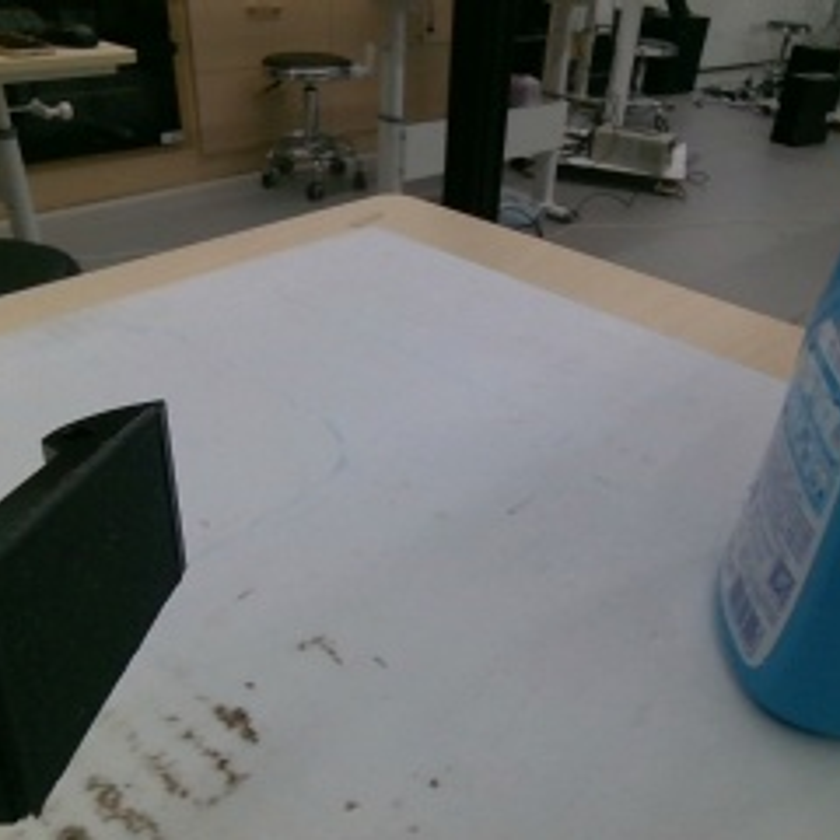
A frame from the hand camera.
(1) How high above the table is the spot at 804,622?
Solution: 3.9cm.
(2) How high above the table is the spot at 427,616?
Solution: 0.0cm.
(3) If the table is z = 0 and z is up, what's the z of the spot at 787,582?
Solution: 4.4cm.
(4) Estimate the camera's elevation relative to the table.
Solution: 18.2cm.
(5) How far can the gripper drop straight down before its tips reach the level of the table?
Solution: 11.6cm.
